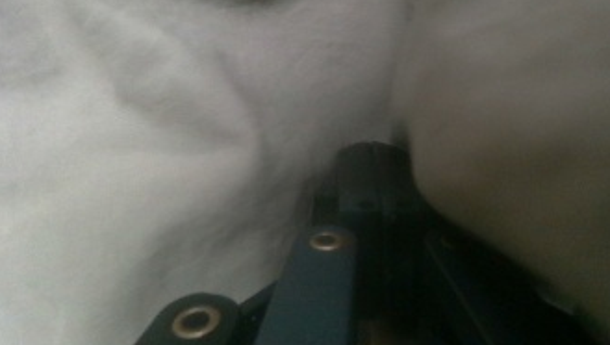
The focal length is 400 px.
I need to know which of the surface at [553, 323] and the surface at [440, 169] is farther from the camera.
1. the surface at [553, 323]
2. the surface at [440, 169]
2.
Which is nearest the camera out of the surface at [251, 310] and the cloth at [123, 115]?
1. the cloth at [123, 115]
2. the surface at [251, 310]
2.
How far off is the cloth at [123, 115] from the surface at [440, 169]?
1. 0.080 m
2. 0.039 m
1.
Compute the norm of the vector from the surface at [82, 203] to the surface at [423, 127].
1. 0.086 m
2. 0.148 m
1.
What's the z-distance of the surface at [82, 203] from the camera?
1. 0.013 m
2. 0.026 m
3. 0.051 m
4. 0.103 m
4.
